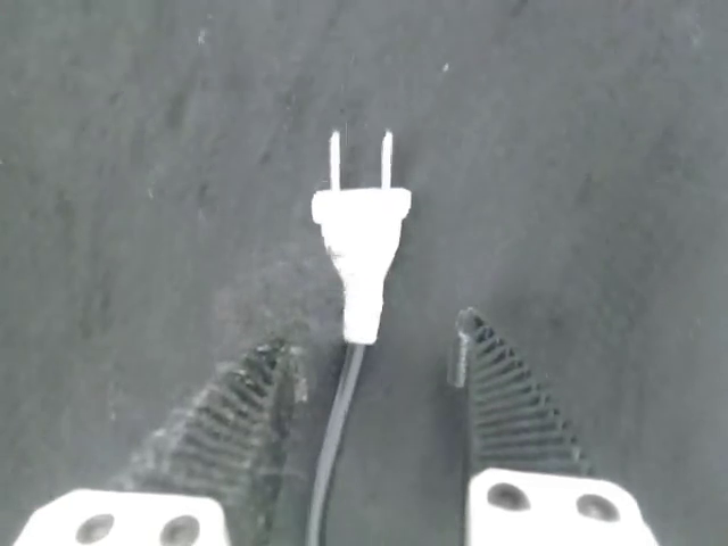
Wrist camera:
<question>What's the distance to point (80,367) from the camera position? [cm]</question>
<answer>Somewhere near 13.7 cm.</answer>
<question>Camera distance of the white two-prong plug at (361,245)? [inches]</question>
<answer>Somewhere near 5.2 in.</answer>
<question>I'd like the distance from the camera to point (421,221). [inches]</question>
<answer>Close to 5.7 in.</answer>
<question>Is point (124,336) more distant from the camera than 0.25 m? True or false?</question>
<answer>false</answer>
